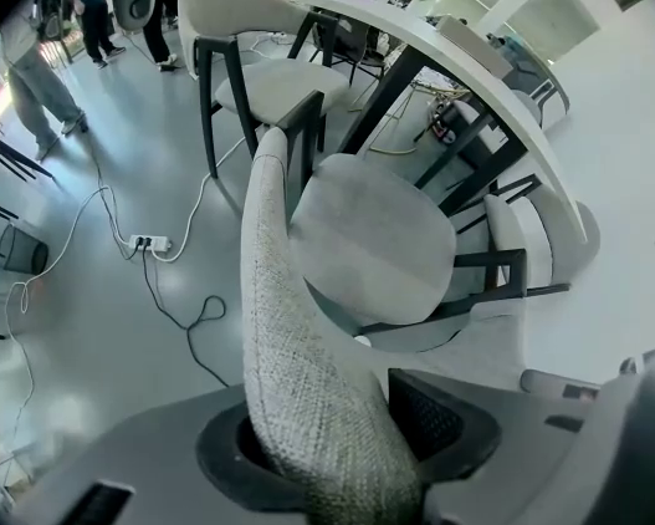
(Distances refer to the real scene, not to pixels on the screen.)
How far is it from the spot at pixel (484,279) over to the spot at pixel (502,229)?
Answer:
69.4 cm
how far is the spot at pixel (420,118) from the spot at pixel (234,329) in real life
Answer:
199.8 cm
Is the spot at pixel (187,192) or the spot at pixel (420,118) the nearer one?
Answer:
The spot at pixel (187,192)
